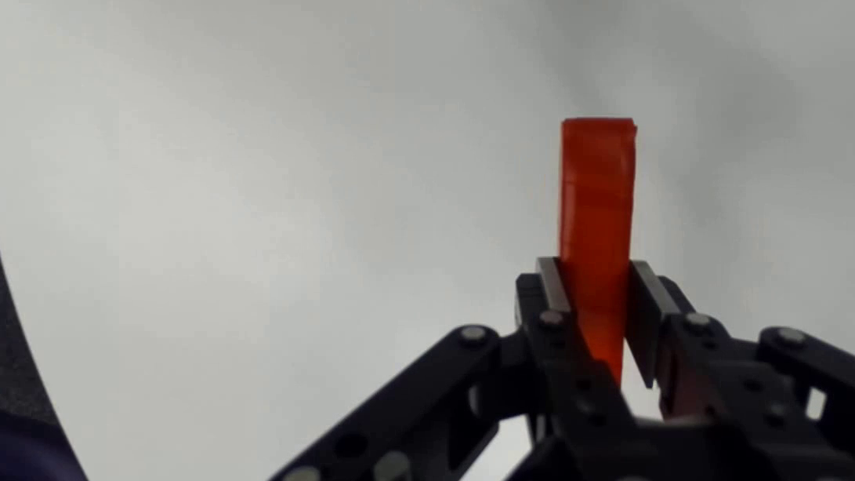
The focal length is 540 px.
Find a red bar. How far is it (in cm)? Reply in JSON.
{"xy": [598, 139], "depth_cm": 14.9}
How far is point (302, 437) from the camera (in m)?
0.294
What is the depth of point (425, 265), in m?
0.259
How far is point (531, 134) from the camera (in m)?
0.237
